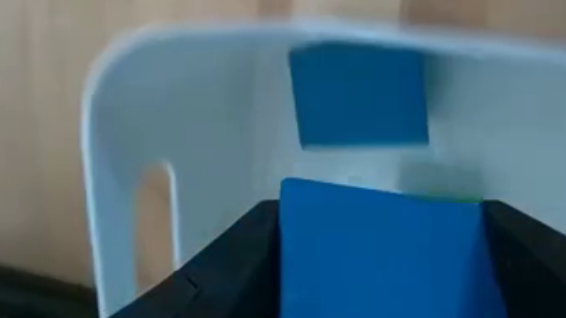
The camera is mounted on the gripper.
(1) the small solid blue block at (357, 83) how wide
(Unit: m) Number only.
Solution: 0.038
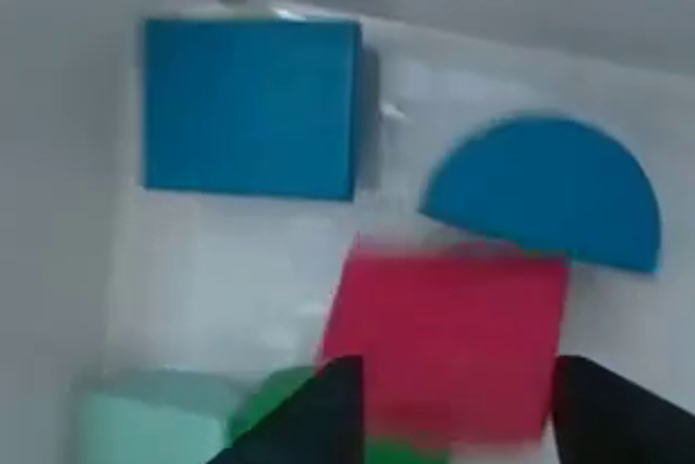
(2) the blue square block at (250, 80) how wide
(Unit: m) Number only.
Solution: 0.038
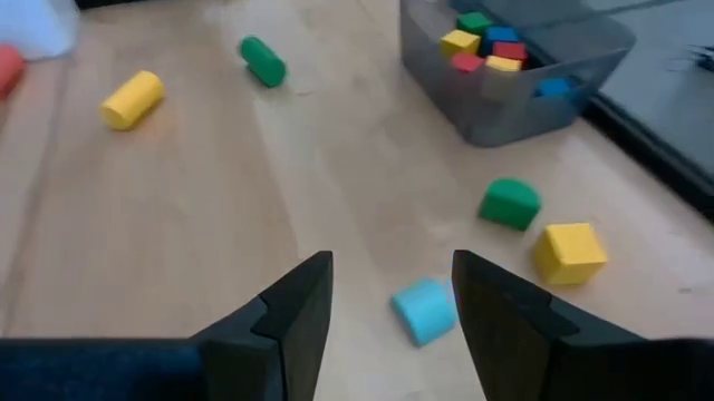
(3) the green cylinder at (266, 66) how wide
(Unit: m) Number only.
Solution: 0.031
